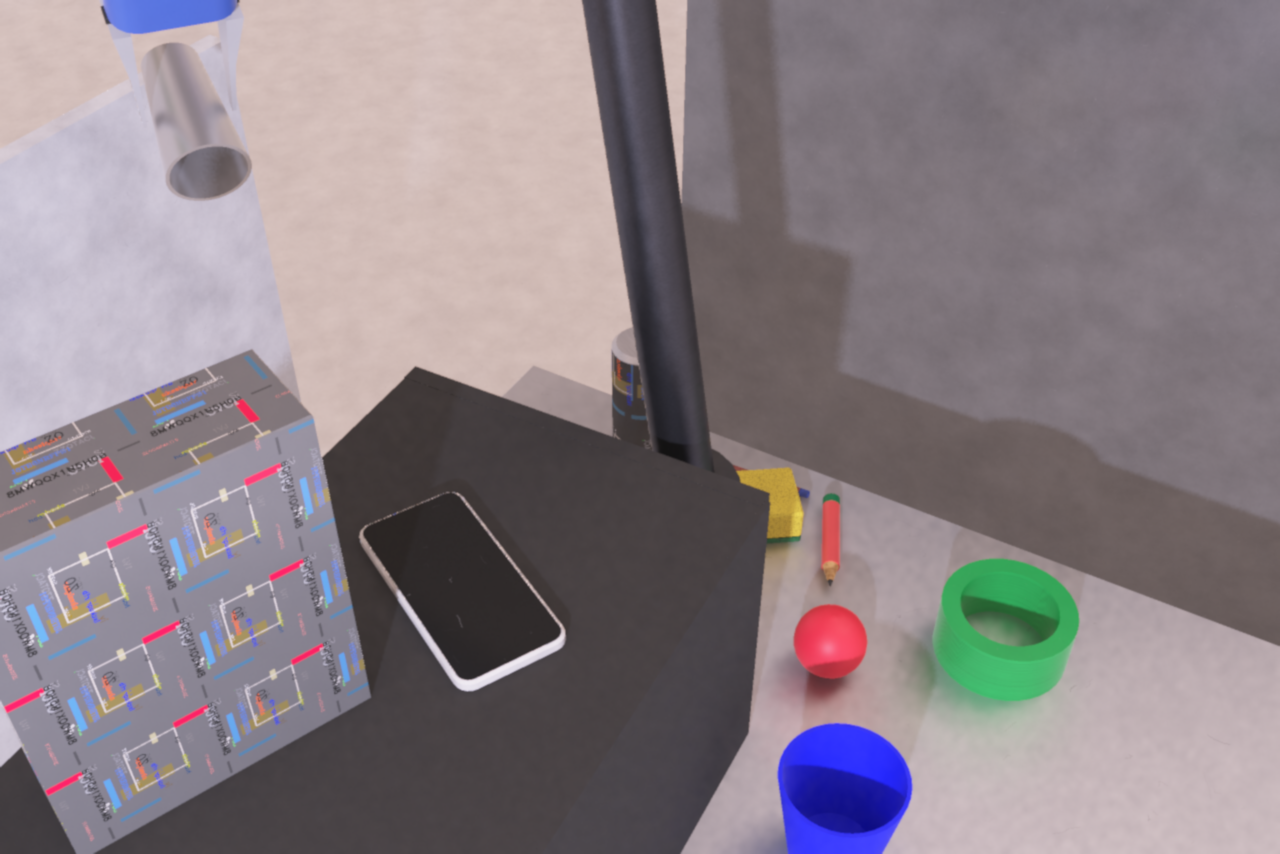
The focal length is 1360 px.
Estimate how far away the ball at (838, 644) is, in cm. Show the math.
True size ≈ 5.5 cm
Edges: (797, 624), (863, 657)
Size in the image = √((863 - 797)² + (657 - 624)²) = 74 px
Distance from the camera = focal length × true size / size in the image = 1360 × 5.5 / 74 = 101.1 cm
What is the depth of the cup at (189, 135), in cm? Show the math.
True size ≈ 12.5 cm
Edges: (148, 51), (220, 196)
Size in the image = √((220 - 148)² + (196 - 51)²) = 162 px
Distance from the camera = focal length × true size / size in the image = 1360 × 12.5 / 162 = 104.9 cm
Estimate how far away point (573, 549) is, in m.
0.830
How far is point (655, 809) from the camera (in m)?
0.846
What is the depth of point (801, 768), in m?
0.931
